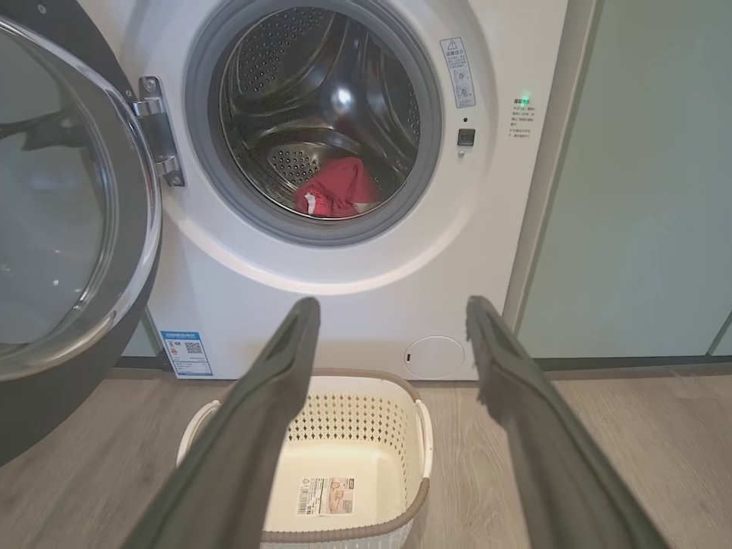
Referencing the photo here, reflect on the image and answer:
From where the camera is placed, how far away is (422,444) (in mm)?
487

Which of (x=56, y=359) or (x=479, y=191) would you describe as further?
(x=479, y=191)

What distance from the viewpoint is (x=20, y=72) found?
31.0 centimetres

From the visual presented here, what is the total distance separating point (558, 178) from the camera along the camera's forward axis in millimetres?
508

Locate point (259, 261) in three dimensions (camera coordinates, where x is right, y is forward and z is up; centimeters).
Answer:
(-17.2, 62.7, 2.2)

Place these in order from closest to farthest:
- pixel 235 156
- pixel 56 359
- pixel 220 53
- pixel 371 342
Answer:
pixel 56 359
pixel 220 53
pixel 235 156
pixel 371 342

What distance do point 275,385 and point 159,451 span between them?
74.7cm

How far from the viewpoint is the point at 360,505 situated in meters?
0.57

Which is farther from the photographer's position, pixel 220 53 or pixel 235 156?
pixel 235 156

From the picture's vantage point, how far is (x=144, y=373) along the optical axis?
0.85 metres

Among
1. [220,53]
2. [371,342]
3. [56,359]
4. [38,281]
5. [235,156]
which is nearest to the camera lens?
[56,359]

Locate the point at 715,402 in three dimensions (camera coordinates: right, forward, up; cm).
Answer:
(72.8, 69.7, -27.0)

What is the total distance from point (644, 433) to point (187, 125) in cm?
91.3

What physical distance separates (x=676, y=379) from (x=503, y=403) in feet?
3.18

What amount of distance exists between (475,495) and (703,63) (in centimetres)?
68.9

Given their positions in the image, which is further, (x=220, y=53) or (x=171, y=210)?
(x=171, y=210)

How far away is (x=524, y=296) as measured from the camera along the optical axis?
63.1 centimetres

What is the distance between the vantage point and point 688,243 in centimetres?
55.6

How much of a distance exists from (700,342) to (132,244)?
0.97 m

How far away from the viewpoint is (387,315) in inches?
25.83

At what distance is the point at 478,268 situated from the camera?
1.936 feet

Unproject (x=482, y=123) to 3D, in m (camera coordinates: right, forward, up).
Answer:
(0.155, 0.482, 0.202)

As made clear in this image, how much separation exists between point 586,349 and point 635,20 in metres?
0.55
